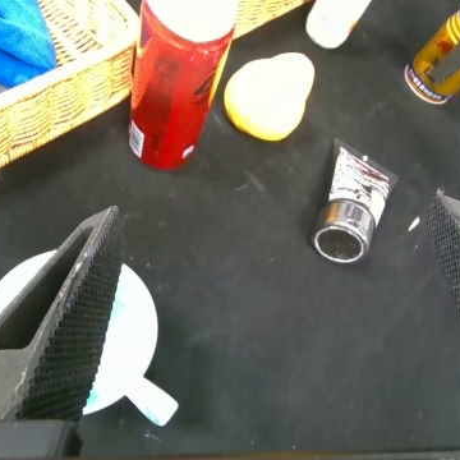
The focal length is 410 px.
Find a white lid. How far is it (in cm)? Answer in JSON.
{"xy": [201, 19], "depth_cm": 23.4}
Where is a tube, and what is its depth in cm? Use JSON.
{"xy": [362, 185], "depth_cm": 36.6}
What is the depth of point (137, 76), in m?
0.276
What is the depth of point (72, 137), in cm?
33.3
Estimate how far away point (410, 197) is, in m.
0.422
